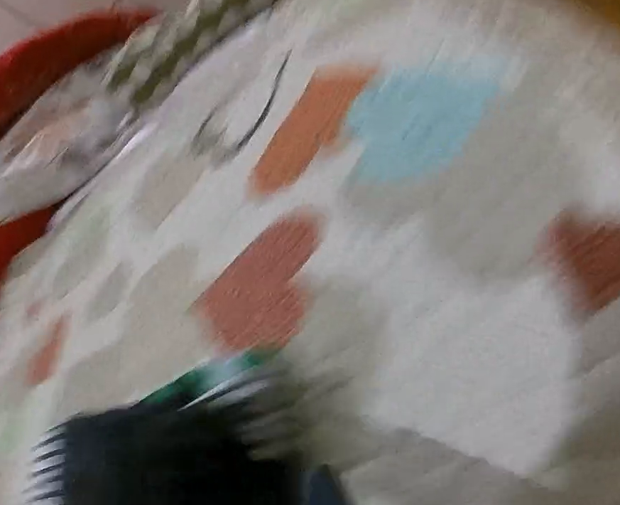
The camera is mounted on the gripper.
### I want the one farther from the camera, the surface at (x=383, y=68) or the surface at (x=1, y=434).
The surface at (x=1, y=434) is farther.

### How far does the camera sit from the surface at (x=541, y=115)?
It's 186 mm away.

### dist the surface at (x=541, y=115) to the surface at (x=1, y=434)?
Close to 575 mm.

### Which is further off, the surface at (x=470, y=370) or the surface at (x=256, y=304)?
The surface at (x=256, y=304) is more distant.

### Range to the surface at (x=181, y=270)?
Around 307 mm.

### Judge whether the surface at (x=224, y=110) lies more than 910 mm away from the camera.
Nope

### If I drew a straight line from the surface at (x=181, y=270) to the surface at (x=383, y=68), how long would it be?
204 mm or so.

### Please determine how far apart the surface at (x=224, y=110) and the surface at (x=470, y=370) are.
Best guess: 365 mm.

